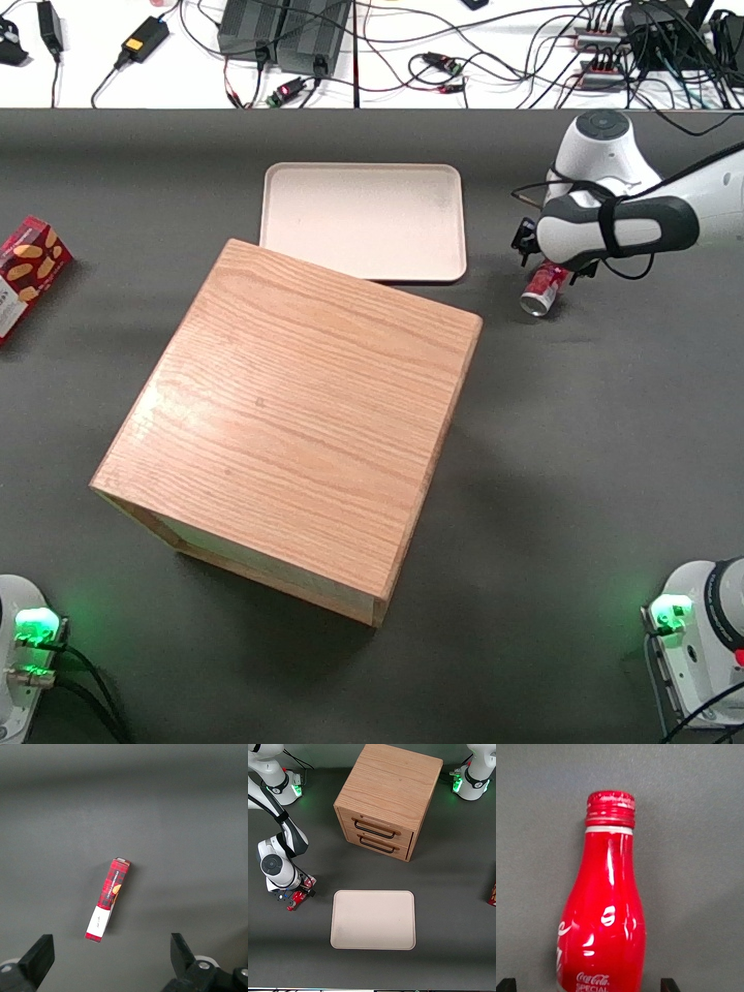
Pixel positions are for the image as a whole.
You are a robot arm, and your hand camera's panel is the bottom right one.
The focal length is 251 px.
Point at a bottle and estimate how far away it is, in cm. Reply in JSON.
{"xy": [600, 936], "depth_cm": 12.7}
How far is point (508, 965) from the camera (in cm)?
17.3
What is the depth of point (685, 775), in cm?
16.5
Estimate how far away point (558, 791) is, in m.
0.162
